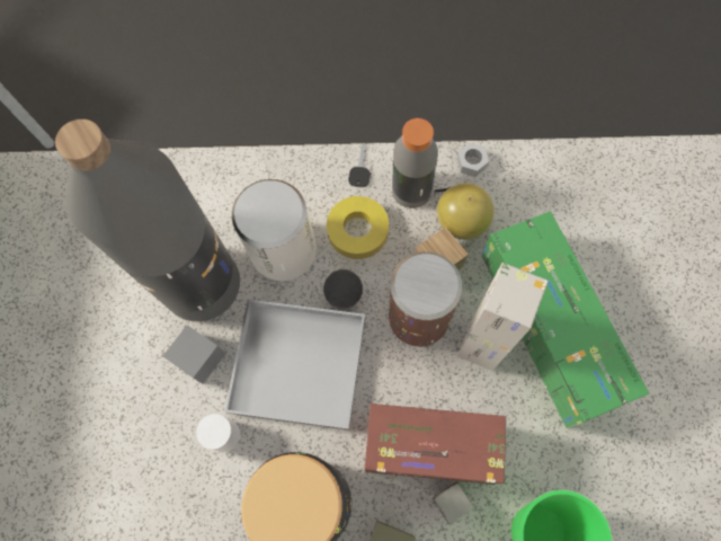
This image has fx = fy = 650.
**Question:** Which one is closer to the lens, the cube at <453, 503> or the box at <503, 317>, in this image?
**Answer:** the box

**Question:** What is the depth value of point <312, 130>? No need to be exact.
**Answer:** 72 in

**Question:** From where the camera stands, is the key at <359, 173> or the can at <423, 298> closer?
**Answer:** the can

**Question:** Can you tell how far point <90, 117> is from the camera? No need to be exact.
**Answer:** 73 in

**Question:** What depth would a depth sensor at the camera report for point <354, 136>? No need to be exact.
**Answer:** 72 in

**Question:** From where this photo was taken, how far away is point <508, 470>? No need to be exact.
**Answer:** 26 in

